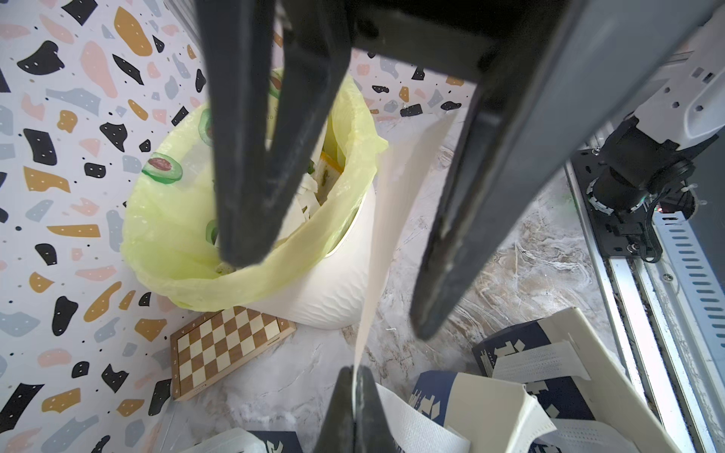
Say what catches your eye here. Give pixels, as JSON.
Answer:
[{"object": "takeout receipt", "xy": [388, 219]}]

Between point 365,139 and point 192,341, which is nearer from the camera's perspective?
point 365,139

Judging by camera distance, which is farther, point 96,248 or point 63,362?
point 96,248

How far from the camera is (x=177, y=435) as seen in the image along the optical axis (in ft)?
1.472

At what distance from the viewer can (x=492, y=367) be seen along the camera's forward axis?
331 millimetres

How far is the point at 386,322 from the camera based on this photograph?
43.6cm

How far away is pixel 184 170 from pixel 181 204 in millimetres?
40

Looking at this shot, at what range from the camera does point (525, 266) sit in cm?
41.7

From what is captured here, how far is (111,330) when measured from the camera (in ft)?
1.361

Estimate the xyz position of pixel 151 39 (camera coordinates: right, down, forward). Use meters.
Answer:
(-0.397, -0.354, 0.488)

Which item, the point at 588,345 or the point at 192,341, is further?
the point at 192,341

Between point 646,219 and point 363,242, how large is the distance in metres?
0.447

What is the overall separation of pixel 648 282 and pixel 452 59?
1.620ft

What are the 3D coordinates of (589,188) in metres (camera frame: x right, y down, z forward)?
(0.391, -0.075, 0.429)

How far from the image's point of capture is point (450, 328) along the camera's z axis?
0.406 metres

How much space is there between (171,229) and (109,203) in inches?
9.24

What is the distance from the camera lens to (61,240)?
0.368m

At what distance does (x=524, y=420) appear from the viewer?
0.518 ft
